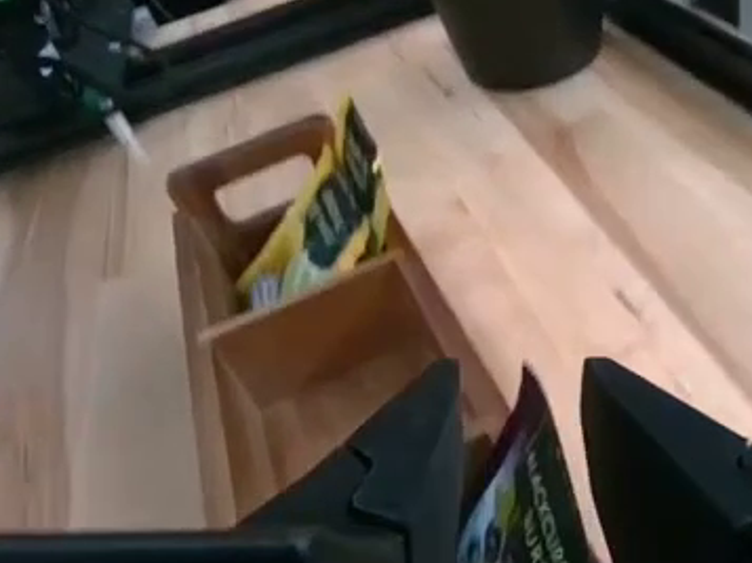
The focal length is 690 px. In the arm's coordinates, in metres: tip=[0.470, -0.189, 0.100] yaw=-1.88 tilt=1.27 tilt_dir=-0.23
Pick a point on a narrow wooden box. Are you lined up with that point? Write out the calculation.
Narrow wooden box: at (298, 363)
Spot straight below the gripper: below the image
Error right in the image ~ -0.088 m
Error up in the image ~ 0.089 m
Image right, in the arm's axes = (cos(yaw), sin(yaw)) = (cos(-1.88), sin(-1.88)) = (-0.304, -0.953)
Image up, in the arm's axes = (-sin(yaw), cos(yaw)) = (0.953, -0.304)
Move = error right * image right + error up * image up = -0.088 * (-0.304, -0.953) + 0.089 * (0.953, -0.304) = (0.112, 0.057) m
Target = tip + move = (0.470, -0.189) + (0.112, 0.057) = (0.582, -0.132) m
Distance to move = sqrt(0.112**2 + 0.057**2) = 0.126 m
Lined up (within 0.02 m)? 0.126 >= 0.02, so no
